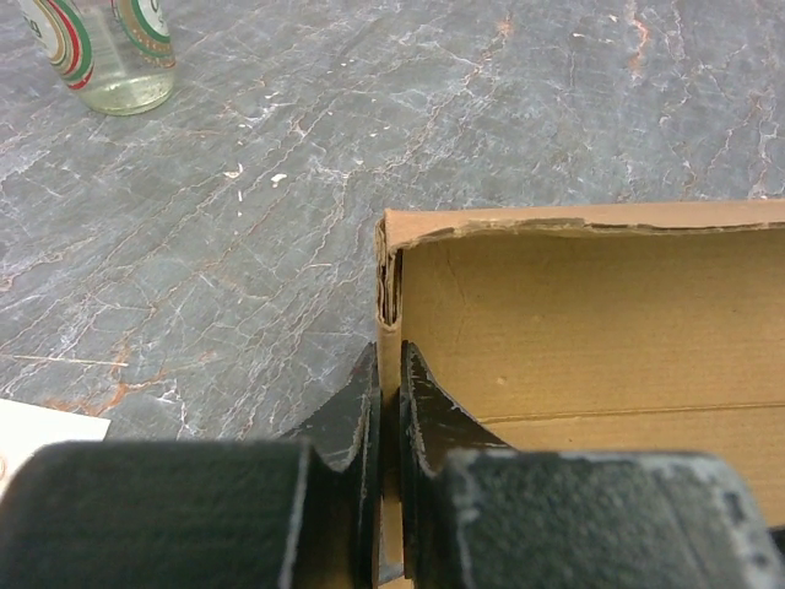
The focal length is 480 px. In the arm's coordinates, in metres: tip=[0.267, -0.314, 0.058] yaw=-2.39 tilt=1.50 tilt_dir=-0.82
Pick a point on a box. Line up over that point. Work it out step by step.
Box: at (617, 325)
Spot straight below the gripper: (392, 358)
Gap right in the image ≈ 0.083 m
Gap up in the image ≈ 0.023 m
Image right, in the arm's axes = (cos(yaw), sin(yaw)) = (cos(-2.39), sin(-2.39)) = (-0.731, -0.683)
Image up, in the arm's axes = (-sin(yaw), cos(yaw)) = (0.683, -0.731)
Move = gap right × image right + gap up × image up = 0.083 × (-0.731, -0.683) + 0.023 × (0.683, -0.731) = (-0.045, -0.074) m
New position = tip + move = (0.267, -0.314) + (-0.045, -0.074) = (0.222, -0.388) m
Length of the move = √((-0.045)² + (-0.074)²) = 0.087 m
Lined up before the move (within 0.02 m)? 0.087 ≥ 0.02, so no
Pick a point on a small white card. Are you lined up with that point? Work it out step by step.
Small white card: at (31, 428)
Spot straight below the gripper: (392, 358)
Gap right in the image ≈ -0.135 m
Gap up in the image ≈ -0.007 m
Image right, in the arm's axes = (cos(yaw), sin(yaw)) = (cos(-2.39), sin(-2.39)) = (-0.731, -0.683)
Image up, in the arm's axes = (-sin(yaw), cos(yaw)) = (0.683, -0.731)
Move = gap right × image right + gap up × image up = -0.135 × (-0.731, -0.683) + (-0.007) × (0.683, -0.731) = (0.094, 0.097) m
New position = tip + move = (0.267, -0.314) + (0.094, 0.097) = (0.361, -0.217) m
Length of the move = √(0.094² + 0.097²) = 0.135 m
Lined up (within 0.02 m)? 0.135 ≥ 0.02, so no
